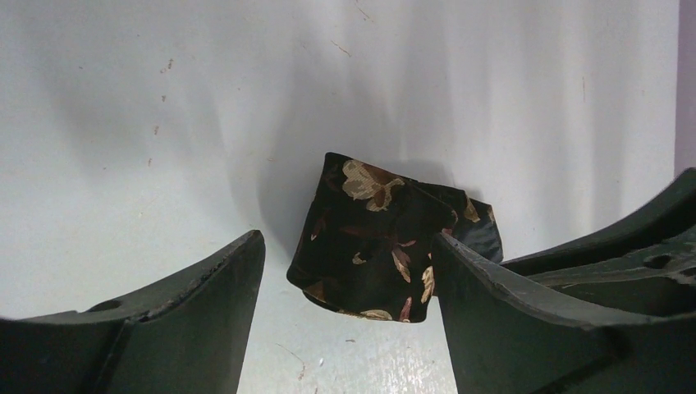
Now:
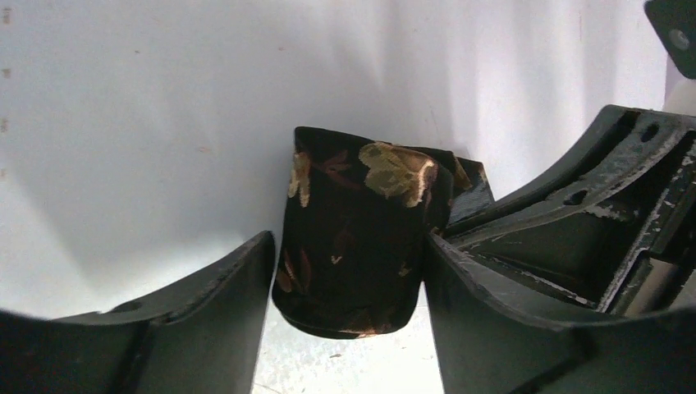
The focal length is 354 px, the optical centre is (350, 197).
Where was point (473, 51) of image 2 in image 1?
[487, 106]
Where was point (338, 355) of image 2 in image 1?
[353, 340]
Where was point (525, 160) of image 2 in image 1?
[531, 201]
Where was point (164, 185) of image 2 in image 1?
[245, 181]
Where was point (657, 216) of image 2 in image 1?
moved
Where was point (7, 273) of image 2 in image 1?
[142, 226]
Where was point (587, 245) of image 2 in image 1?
moved
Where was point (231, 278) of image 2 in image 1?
on the gripper
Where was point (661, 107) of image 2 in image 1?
[675, 171]
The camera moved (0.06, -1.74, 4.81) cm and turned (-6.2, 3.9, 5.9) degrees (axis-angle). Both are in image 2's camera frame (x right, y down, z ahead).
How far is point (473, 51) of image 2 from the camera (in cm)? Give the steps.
Match in image 1: (487, 106)
Lens distortion: small
With the camera's turn undone = (487, 106) rotated by (6.2, -3.9, -5.9) degrees = (452, 54)
Parallax in x = 452 - 473 = -21 px
Pixels from centre = 452 - 350 = 102 px
Depth = (focal length * move right - pixels from centre * move ahead) / parallax = (354 * 0.06 - 102 * 4.81) / (-21) = (21.24 - 490.62) / (-21) = -469.38 / (-21) = 22.4 cm
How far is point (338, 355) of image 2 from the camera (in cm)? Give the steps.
Match in image 1: (353, 340)
Lens distortion: small
With the camera's turn undone = (353, 340) rotated by (6.2, -3.9, -5.9) degrees = (341, 297)
Parallax in y = 297 - 355 = -58 px
Pixels from centre = 297 - 197 = 100 px
Depth = (focal length * move down - pixels from centre * move ahead) / parallax = (354 * (-1.74) - 100 * 4.81) / (-58) = (-615.96 - 481) / (-58) = -1096.96 / (-58) = 18.9 cm
